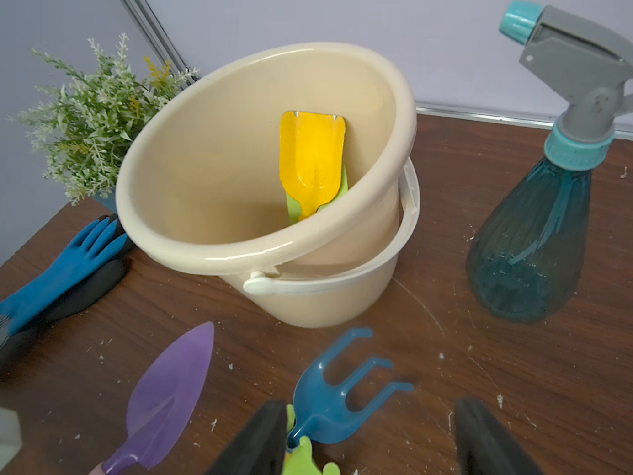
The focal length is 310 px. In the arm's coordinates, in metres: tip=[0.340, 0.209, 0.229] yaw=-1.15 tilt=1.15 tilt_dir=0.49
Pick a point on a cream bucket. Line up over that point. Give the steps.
Cream bucket: pixel (197, 249)
Going straight down, the gripper lands at: (396, 472)
Offset right in the image ≈ -0.099 m
Offset up in the image ≈ 0.088 m
Image right, in the arm's axes = (cos(yaw), sin(yaw)) = (cos(-1.15), sin(-1.15)) = (0.408, -0.913)
Image up, in the arm's axes = (-sin(yaw), cos(yaw)) = (0.913, 0.408)
Move = offset right × image right + offset up × image up = -0.099 × (0.408, -0.913) + 0.088 × (0.913, 0.408) = (0.040, 0.126) m
Target = tip + move = (0.340, 0.209) + (0.040, 0.126) = (0.380, 0.335) m
Distance to move = √(0.040² + 0.126²) = 0.132 m
Lined up already (within 0.02 m)? 0.132 ≥ 0.02, so no
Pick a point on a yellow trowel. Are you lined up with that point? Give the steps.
Yellow trowel: pixel (311, 163)
Going straight down, the gripper lands at: (396, 472)
Offset right in the image ≈ -0.065 m
Offset up in the image ≈ 0.244 m
Image right, in the arm's axes = (cos(yaw), sin(yaw)) = (cos(-1.15), sin(-1.15)) = (0.408, -0.913)
Image up, in the arm's axes = (-sin(yaw), cos(yaw)) = (0.913, 0.408)
Move = offset right × image right + offset up × image up = -0.065 × (0.408, -0.913) + 0.244 × (0.913, 0.408) = (0.196, 0.159) m
Target = tip + move = (0.340, 0.209) + (0.196, 0.159) = (0.536, 0.368) m
Distance to move = √(0.196² + 0.159²) = 0.252 m
Lined up (within 0.02 m)? 0.252 ≥ 0.02, so no
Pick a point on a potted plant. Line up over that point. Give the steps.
Potted plant: pixel (93, 121)
Going straight down, the gripper lands at: (396, 472)
Offset right in the image ≈ -0.261 m
Offset up in the image ≈ 0.245 m
Image right, in the arm's axes = (cos(yaw), sin(yaw)) = (cos(-1.15), sin(-1.15)) = (0.408, -0.913)
Image up, in the arm's axes = (-sin(yaw), cos(yaw)) = (0.913, 0.408)
Move = offset right × image right + offset up × image up = -0.261 × (0.408, -0.913) + 0.245 × (0.913, 0.408) = (0.117, 0.338) m
Target = tip + move = (0.340, 0.209) + (0.117, 0.338) = (0.457, 0.547) m
Distance to move = √(0.117² + 0.338²) = 0.358 m
Lined up already (within 0.02 m)? 0.358 ≥ 0.02, so no
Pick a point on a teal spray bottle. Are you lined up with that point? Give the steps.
Teal spray bottle: pixel (530, 249)
Going straight down, the gripper lands at: (396, 472)
Offset right in the image ≈ 0.112 m
Offset up in the image ≈ 0.118 m
Image right, in the arm's axes = (cos(yaw), sin(yaw)) = (cos(-1.15), sin(-1.15)) = (0.408, -0.913)
Image up, in the arm's axes = (-sin(yaw), cos(yaw)) = (0.913, 0.408)
Move = offset right × image right + offset up × image up = 0.112 × (0.408, -0.913) + 0.118 × (0.913, 0.408) = (0.153, -0.054) m
Target = tip + move = (0.340, 0.209) + (0.153, -0.054) = (0.493, 0.155) m
Distance to move = √(0.153² + (-0.054)²) = 0.162 m
Lined up (within 0.02 m)? 0.162 ≥ 0.02, so no
